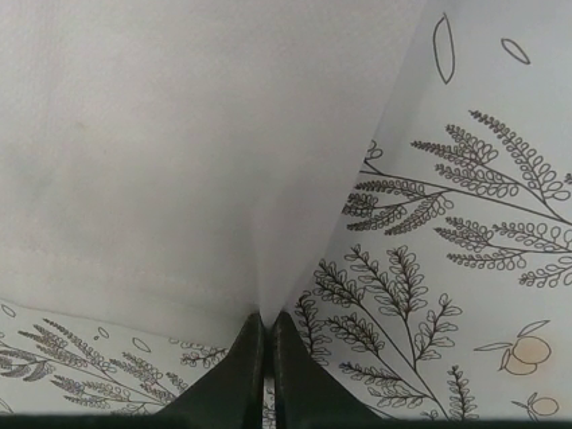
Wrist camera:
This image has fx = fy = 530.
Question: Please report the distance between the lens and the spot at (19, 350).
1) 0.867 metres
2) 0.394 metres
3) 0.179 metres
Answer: 3) 0.179 metres

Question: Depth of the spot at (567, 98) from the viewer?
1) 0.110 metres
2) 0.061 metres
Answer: 1) 0.110 metres

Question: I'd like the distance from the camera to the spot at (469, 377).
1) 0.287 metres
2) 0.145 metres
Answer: 2) 0.145 metres

